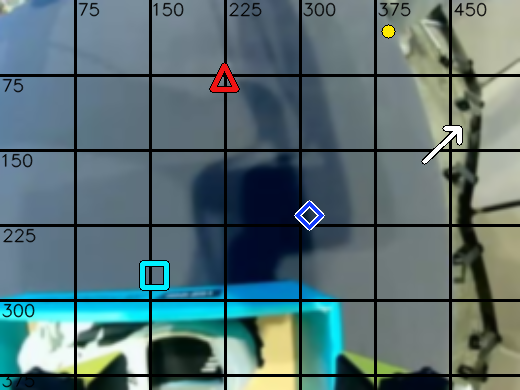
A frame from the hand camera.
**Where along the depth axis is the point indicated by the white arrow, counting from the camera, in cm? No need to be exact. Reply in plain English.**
Approximately 129 cm.

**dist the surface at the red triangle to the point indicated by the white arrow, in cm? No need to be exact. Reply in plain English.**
I'd say 146 cm.

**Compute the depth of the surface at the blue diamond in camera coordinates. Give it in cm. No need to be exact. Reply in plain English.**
Looks like 34 cm.

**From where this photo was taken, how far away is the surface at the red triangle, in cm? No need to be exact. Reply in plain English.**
Estimated at 37 cm.

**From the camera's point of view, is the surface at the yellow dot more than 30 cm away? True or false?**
true

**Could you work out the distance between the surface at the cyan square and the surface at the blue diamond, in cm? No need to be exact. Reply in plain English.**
Somewhere around 19 cm.

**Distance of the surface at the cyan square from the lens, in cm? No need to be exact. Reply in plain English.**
Estimated at 31 cm.

